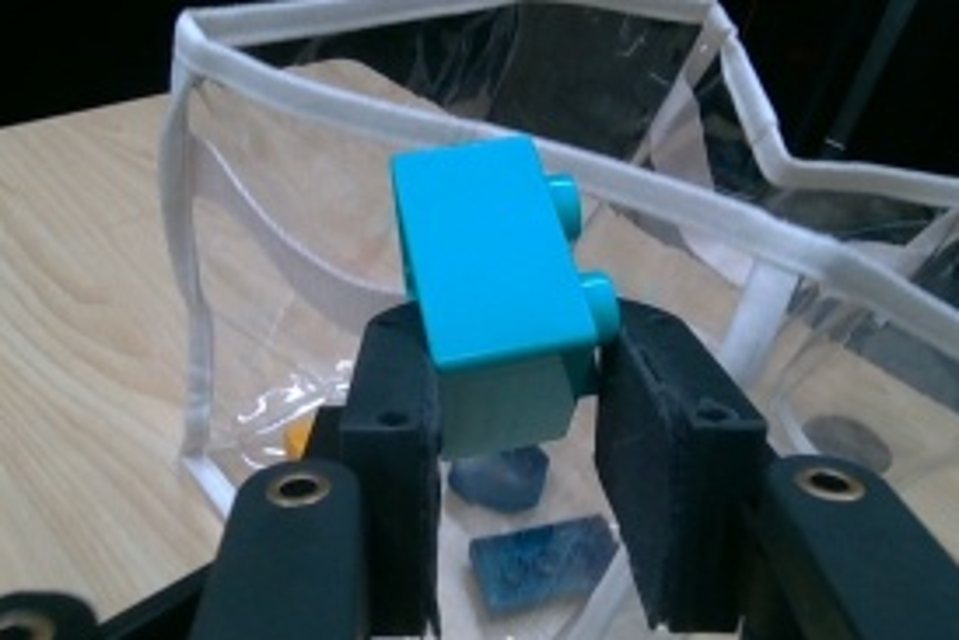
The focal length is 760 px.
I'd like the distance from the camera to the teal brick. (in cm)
Approx. 9.3cm.

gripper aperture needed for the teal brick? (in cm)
Approx. 2.0cm.

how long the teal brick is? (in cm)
Approx. 4.4cm.

